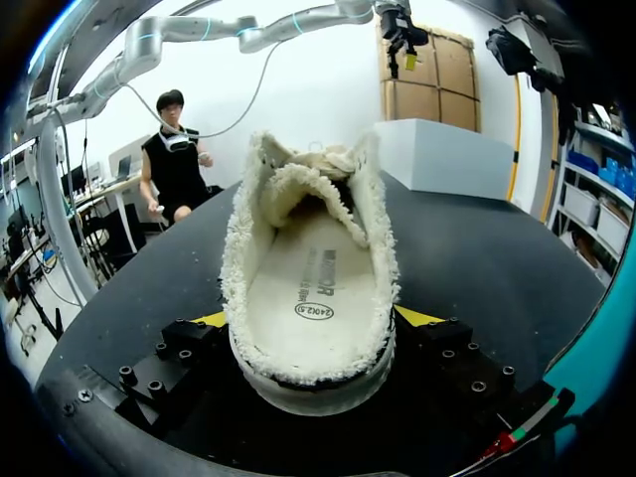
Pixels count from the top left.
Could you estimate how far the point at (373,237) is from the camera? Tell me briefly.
The camera is separated from the point at (373,237) by 10 centimeters.

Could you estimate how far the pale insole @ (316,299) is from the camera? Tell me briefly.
The camera is separated from the pale insole @ (316,299) by 10 centimeters.

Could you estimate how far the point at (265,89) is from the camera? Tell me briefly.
The camera is separated from the point at (265,89) by 126 centimeters.

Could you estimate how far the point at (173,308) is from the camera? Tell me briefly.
The camera is separated from the point at (173,308) by 12 centimeters.

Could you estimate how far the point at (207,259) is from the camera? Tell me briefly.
The camera is separated from the point at (207,259) by 18 centimeters.

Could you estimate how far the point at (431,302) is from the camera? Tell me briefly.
The camera is separated from the point at (431,302) by 13 centimeters.

